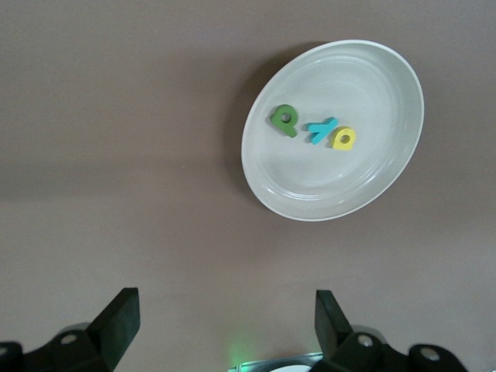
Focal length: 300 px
fingers to the plate @ column 387, row 179 forward along the approach axis - 19 cm
sideways and up-down fingertip shift to the plate @ column 387, row 179 - 18 cm right / 5 cm up
